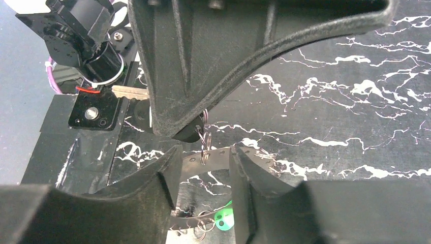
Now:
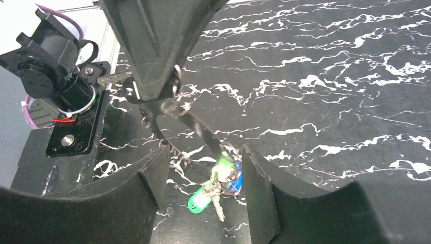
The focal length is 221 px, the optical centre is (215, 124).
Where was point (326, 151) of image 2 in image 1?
[370, 174]
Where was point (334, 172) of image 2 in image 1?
hidden
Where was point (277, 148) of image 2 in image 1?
[316, 160]
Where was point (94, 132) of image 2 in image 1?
[119, 109]
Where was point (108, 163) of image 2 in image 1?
[131, 145]
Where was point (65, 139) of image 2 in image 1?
[89, 111]
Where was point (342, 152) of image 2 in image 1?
[389, 178]
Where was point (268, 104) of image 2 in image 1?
[313, 107]
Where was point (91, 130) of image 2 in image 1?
[116, 106]
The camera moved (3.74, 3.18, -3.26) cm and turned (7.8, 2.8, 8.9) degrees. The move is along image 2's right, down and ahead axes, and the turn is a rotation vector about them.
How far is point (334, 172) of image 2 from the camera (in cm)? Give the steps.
Same point in image 1: hidden, so can't triangulate
Depth by eye: about 29.2 cm
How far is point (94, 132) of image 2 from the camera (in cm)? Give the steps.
Same point in image 1: (119, 109)
Lens distortion: small
With the camera's turn undone = (119, 109) rotated by (-7.8, -2.8, -8.9) degrees = (107, 155)
Parallax in y = 155 - 132 = 23 px
Pixels from centre = 155 - 124 = 31 px
Depth = (focal length * move down - pixels from centre * move ahead) / parallax = (221 * 3.18 - 31 * (-3.26)) / 23 = (702.78 - (-101.06)) / 23 = 803.84 / 23 = 34.9 cm
